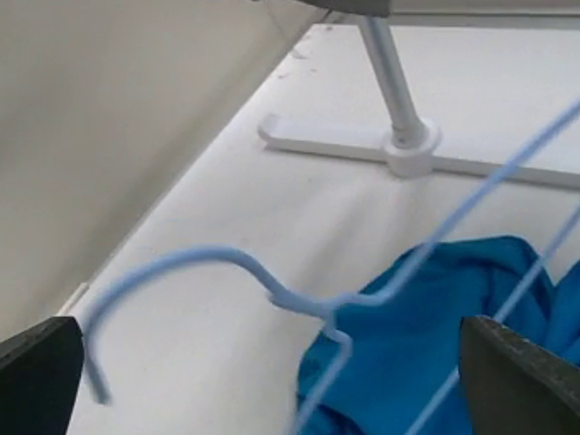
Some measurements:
From the viewpoint of this photo, the white rack post near (388, 80) is 57.6 cm away.
Of the spot at pixel (531, 239) and the spot at pixel (193, 291), the one sitting further away is the spot at pixel (193, 291).
In this image, the depth of the spot at pixel (213, 36) is roughly 84.1 cm.
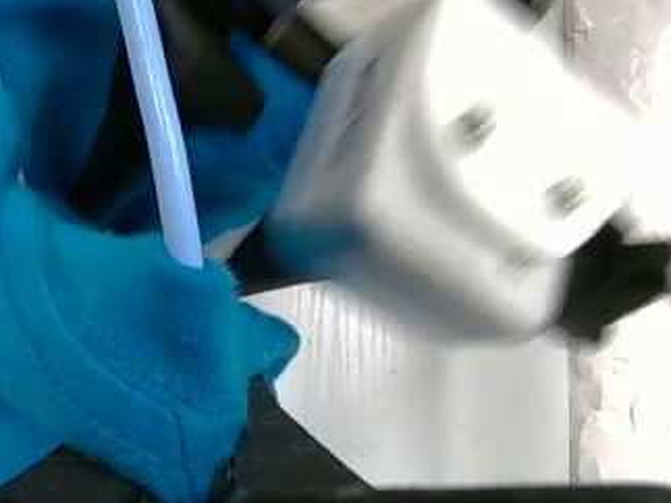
From the viewpoint of this photo, the spot at pixel (632, 343) is 38.3 cm away.
Of the spot at pixel (387, 194) and the spot at pixel (138, 404), the one sitting further away is the spot at pixel (387, 194).
In this image, the depth of the spot at pixel (526, 163) is roughly 12.3 cm.
